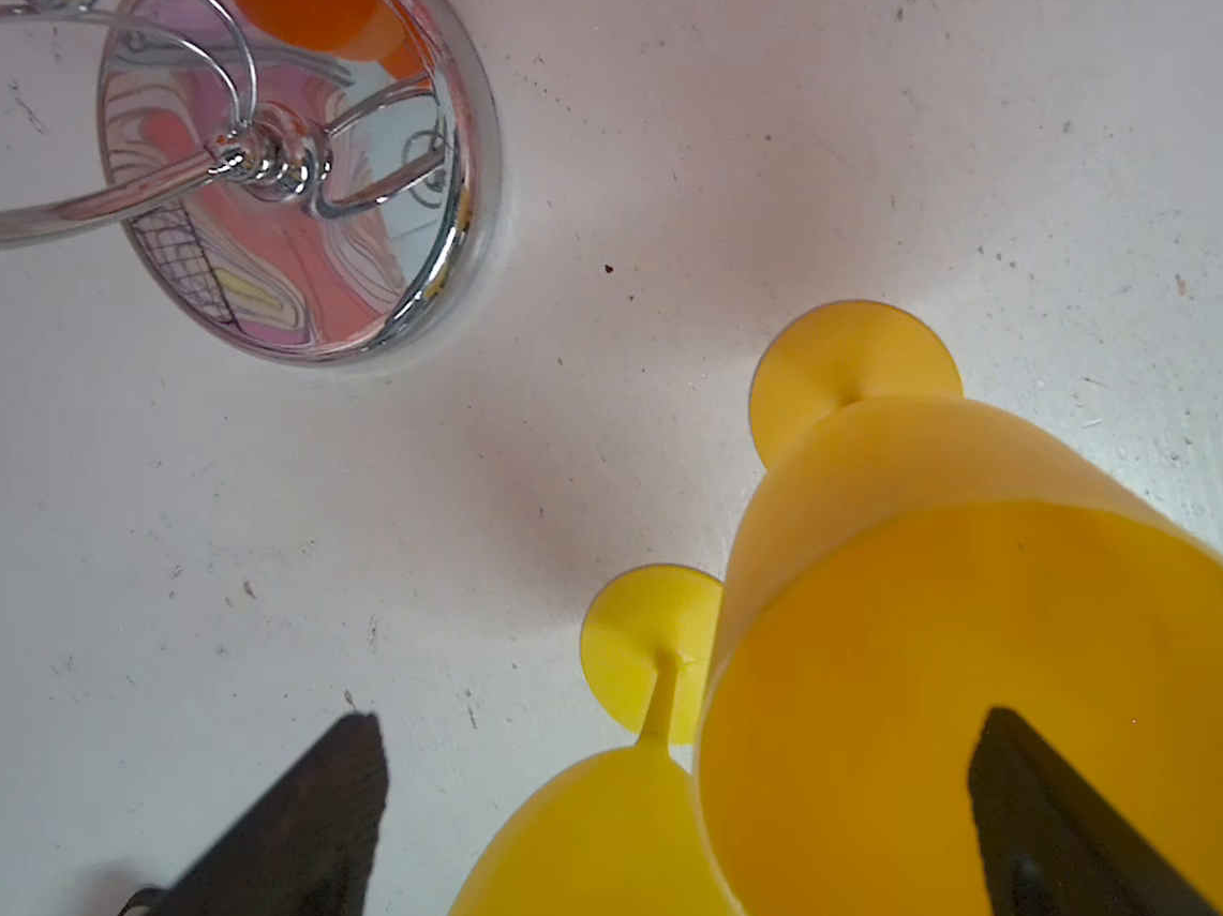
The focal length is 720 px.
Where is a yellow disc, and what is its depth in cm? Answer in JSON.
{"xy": [847, 354], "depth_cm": 25.4}
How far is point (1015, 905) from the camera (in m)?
0.079
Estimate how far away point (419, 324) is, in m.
0.267
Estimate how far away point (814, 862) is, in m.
0.124
